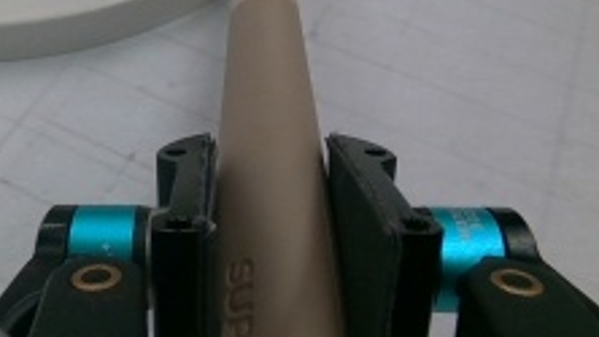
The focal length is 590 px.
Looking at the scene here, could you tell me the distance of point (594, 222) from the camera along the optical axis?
0.15m

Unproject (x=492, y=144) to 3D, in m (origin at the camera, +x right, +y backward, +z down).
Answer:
(0.049, -0.160, -0.006)

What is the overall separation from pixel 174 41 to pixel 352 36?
0.169ft

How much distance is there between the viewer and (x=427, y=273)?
0.228 ft

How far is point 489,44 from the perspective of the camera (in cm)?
17.9

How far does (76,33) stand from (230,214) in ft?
0.30

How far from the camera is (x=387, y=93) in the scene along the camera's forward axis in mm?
164

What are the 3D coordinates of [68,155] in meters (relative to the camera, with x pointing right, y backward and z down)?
(-0.057, -0.137, -0.003)

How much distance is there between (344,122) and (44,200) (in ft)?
0.26

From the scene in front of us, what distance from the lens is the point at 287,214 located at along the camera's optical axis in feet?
0.28

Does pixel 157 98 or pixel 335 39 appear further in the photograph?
pixel 335 39

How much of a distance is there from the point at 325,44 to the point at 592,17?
0.281 feet

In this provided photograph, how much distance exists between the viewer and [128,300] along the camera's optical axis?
5.9 centimetres

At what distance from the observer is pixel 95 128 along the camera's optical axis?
0.14 m

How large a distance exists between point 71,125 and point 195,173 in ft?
0.25

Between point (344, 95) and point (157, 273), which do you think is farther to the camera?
point (344, 95)

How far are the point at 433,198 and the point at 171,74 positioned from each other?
7.4 centimetres

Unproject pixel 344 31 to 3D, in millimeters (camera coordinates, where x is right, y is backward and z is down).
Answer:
(12, -174, -40)

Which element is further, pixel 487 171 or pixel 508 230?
pixel 487 171

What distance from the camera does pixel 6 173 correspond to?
132 millimetres

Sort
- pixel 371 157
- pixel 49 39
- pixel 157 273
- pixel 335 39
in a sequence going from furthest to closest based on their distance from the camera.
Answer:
1. pixel 335 39
2. pixel 49 39
3. pixel 371 157
4. pixel 157 273

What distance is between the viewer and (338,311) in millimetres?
80

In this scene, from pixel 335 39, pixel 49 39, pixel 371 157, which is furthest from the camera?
pixel 335 39
